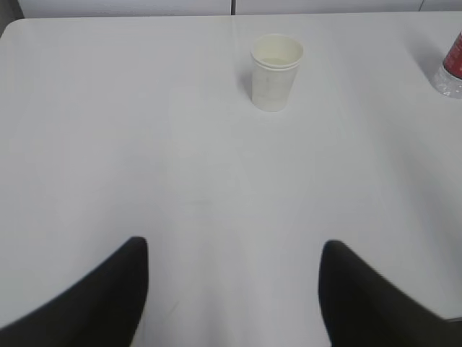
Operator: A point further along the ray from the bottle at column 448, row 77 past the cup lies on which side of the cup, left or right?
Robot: left
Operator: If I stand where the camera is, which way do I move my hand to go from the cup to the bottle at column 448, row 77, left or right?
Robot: right
